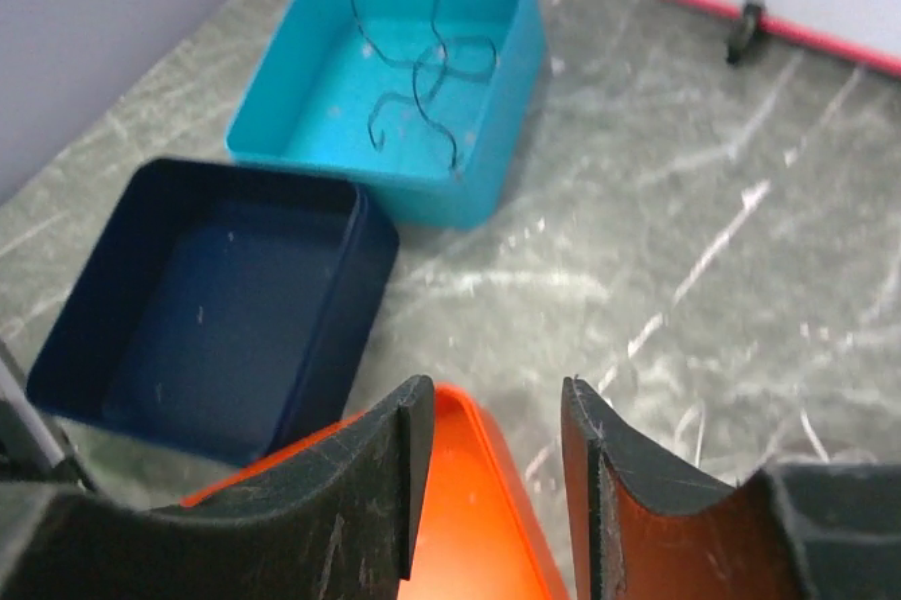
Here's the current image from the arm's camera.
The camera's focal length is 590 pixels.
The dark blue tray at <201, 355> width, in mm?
Around 194 millimeters, I'd say.

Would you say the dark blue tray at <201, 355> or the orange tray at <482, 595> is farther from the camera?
That's the dark blue tray.

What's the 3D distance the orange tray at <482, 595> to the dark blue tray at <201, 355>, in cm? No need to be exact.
My estimate is 25 centimeters.

